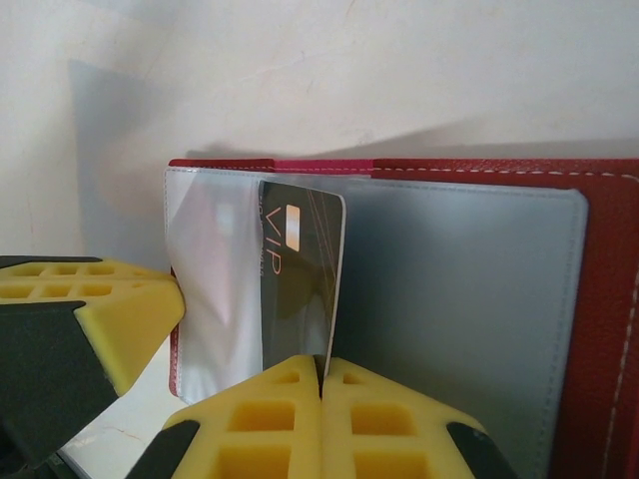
Input: What is the true 3D distance from the spot at (200, 256) to the spot at (279, 304)? Say it as you would aloud.
Output: Five centimetres.
Input: Camera distance of the spot at (279, 304)? Say it as you would aloud.
Output: Eleven centimetres.
Input: how far away is the spot at (200, 256) from the camera in this shot
Say it as you would aloud.
Output: Fourteen centimetres.
Input: Not the pixel distance, the real one: how far is the spot at (194, 285) from the spot at (572, 69)? Say it as you would aloud.
Output: Thirteen centimetres.
Input: closer to camera: the spot at (483, 233) or the spot at (224, 211)?
Output: The spot at (483, 233).
